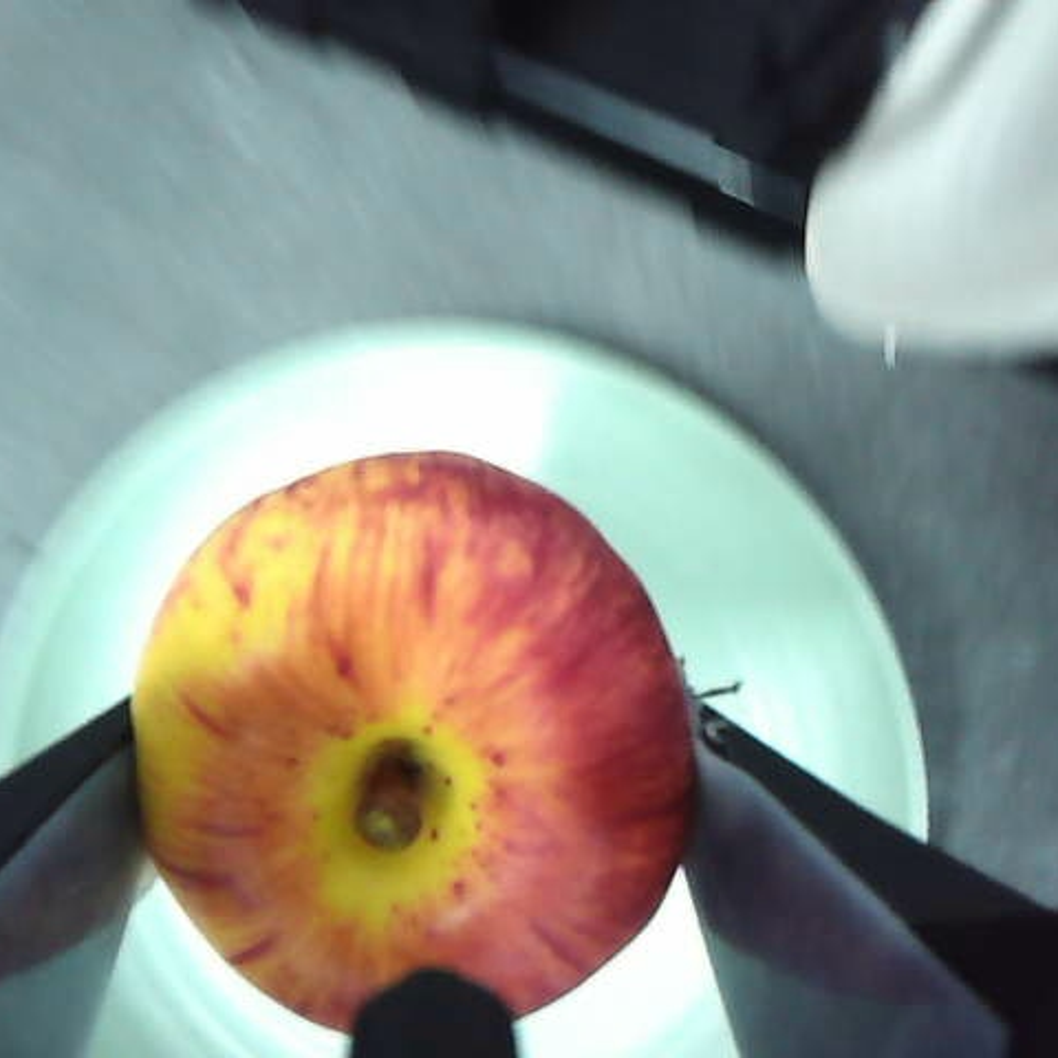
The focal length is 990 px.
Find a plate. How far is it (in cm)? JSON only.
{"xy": [761, 594], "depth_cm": 23.0}
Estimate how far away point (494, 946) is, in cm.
11.4
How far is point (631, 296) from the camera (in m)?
0.249
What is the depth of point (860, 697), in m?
0.221
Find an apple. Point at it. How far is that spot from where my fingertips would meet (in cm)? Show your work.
Where the fingertips would meet: at (417, 717), depth ≈ 13.4 cm
Apple: at (408, 704), depth ≈ 11.0 cm
Ahead = object depth - fingertip depth = 11.0 - 13.4 = -2.4 cm
Right of the fingertips ≈ -0.1 cm
Down from the fingertips ≈ -0.6 cm
Total distance = sqrt(ahead^2 + right^2 + down^2) = sqrt((-2.4)^2 + (-0.1)^2 + (-0.6)^2) = 2.5 cm
